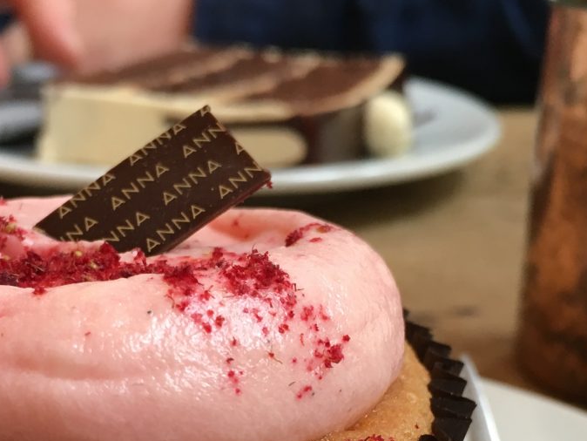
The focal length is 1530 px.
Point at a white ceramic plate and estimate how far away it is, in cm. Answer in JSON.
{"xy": [426, 159], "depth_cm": 47.8}
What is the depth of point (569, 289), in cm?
37.4
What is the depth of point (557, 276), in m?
0.375
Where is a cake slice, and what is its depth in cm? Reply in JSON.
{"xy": [240, 97], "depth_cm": 50.6}
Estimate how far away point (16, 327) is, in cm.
26.9
